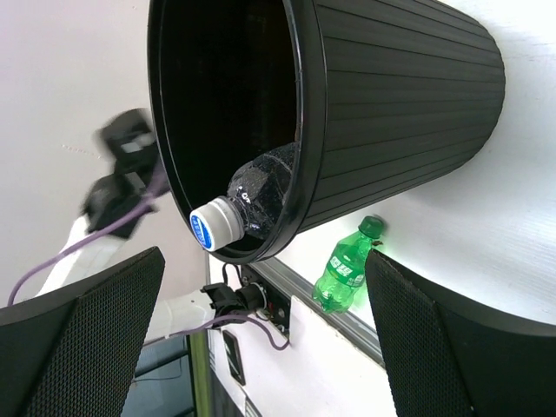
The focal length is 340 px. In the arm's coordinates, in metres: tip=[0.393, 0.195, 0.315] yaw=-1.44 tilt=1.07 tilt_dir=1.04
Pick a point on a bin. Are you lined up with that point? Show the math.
Bin: at (385, 87)
Going straight down, the gripper lands at: (537, 176)
Gap right in the picture ≈ -0.019 m
Gap up in the picture ≈ 0.071 m
Picture right, in the arm's axes = (cos(yaw), sin(yaw)) = (cos(-1.44), sin(-1.44)) = (0.130, -0.991)
Picture up, in the arm's axes = (-sin(yaw), cos(yaw)) = (0.991, 0.130)
Move = gap right * picture right + gap up * picture up = -0.019 * (0.130, -0.991) + 0.071 * (0.991, 0.130) = (0.068, 0.028) m
Goal = tip + move = (0.393, 0.195) + (0.068, 0.028) = (0.461, 0.223) m
Distance to move = sqrt(0.068^2 + 0.028^2) = 0.074 m
Lined up (within 0.02 m)? 0.074 >= 0.02, so no
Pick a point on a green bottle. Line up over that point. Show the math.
Green bottle: at (334, 290)
Going straight down, the gripper lands at: (537, 176)
Gap right in the picture ≈ -0.197 m
Gap up in the picture ≈ -0.201 m
Picture right, in the arm's axes = (cos(yaw), sin(yaw)) = (cos(-1.44), sin(-1.44)) = (0.130, -0.991)
Picture up, in the arm's axes = (-sin(yaw), cos(yaw)) = (0.991, 0.130)
Move = gap right * picture right + gap up * picture up = -0.197 * (0.130, -0.991) + (-0.201) * (0.991, 0.130) = (-0.225, 0.169) m
Goal = tip + move = (0.393, 0.195) + (-0.225, 0.169) = (0.168, 0.364) m
Distance to move = sqrt((-0.225)^2 + 0.169^2) = 0.281 m
Lined up before moving (within 0.02 m)? 0.281 >= 0.02, so no
